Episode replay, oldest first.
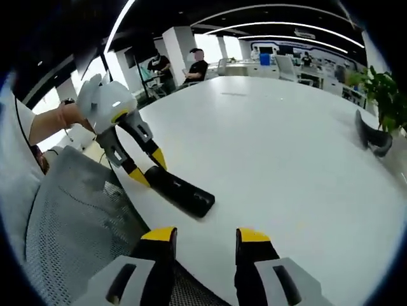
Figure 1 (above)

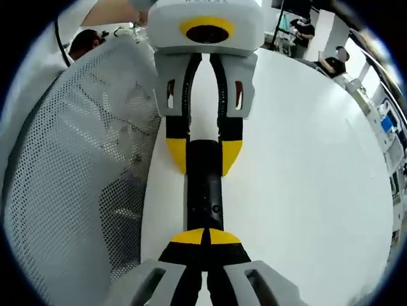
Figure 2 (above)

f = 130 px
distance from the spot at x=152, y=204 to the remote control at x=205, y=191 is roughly 6.5 cm
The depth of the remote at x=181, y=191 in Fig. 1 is 20.0 cm.
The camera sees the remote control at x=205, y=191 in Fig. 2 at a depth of 15.1 cm.
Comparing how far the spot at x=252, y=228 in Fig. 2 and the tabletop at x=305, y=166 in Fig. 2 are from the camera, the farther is the tabletop at x=305, y=166 in Fig. 2.
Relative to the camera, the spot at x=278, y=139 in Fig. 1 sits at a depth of 25.9 cm.
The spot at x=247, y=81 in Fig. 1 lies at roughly 76.0 cm from the camera.
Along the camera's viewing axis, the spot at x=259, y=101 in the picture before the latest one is 44.3 cm out.
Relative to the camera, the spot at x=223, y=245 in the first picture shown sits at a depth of 14.0 cm.
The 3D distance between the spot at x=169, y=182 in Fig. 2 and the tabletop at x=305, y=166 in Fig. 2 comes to 20.4 cm.
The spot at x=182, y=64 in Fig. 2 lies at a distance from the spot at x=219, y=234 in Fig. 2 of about 14.5 cm.
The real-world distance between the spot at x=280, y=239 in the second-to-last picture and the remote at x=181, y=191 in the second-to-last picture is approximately 15.5 cm.
